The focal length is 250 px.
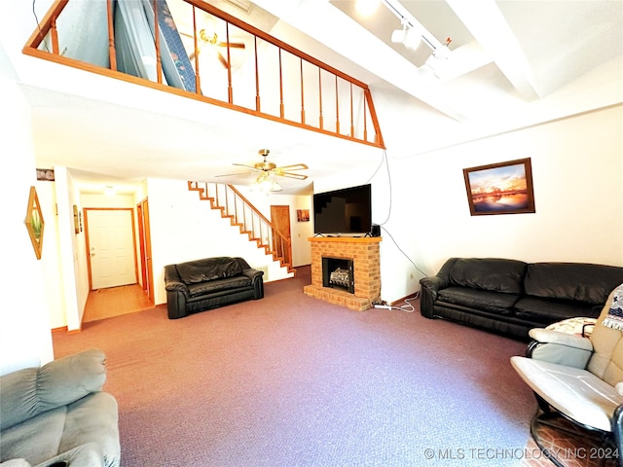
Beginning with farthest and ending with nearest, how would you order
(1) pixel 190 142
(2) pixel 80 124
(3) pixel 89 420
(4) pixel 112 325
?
(4) pixel 112 325 > (1) pixel 190 142 > (2) pixel 80 124 > (3) pixel 89 420

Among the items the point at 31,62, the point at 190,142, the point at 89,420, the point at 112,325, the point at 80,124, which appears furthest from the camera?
the point at 112,325

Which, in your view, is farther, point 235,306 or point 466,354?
point 235,306

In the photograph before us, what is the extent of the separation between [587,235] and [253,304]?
4.69 metres

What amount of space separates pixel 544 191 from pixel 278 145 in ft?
10.8

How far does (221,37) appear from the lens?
406 cm

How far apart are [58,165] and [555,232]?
21.5ft

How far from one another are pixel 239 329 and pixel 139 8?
11.5ft

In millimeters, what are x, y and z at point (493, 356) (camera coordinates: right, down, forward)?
(1812, 1229, 2475)

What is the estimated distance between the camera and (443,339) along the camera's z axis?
2.88 m

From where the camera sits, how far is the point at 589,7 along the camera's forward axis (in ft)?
6.43

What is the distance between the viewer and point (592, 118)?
2654 millimetres

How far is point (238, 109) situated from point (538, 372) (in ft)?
10.2

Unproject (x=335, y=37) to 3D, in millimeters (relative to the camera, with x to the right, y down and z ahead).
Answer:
(157, -1289, 1630)

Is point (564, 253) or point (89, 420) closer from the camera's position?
point (89, 420)

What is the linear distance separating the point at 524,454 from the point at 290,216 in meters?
6.84

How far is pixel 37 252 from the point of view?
178 centimetres

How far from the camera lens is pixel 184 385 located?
2188 mm

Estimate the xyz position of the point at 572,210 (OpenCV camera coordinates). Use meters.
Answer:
(3.05, -0.27, 2.89)

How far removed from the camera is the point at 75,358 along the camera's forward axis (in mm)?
1513

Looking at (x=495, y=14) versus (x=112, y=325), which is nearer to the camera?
(x=495, y=14)

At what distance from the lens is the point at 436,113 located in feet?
11.5

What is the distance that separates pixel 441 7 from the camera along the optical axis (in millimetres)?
2488
